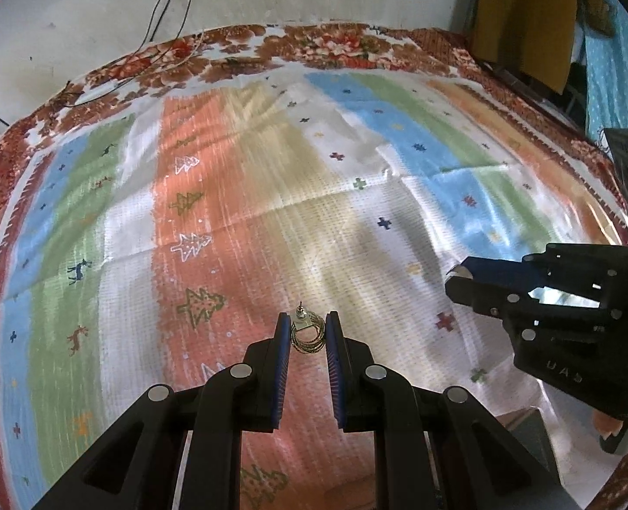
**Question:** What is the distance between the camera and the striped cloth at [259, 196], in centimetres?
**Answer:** approximately 28.1 centimetres

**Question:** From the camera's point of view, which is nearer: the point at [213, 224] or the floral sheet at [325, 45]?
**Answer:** the point at [213, 224]

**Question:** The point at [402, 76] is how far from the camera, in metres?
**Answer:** approximately 0.587 metres

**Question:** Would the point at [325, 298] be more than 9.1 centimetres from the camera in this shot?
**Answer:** yes

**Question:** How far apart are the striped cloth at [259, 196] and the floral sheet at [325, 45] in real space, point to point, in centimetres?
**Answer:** approximately 67.6 centimetres

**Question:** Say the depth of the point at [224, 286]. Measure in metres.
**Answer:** approximately 0.221 metres

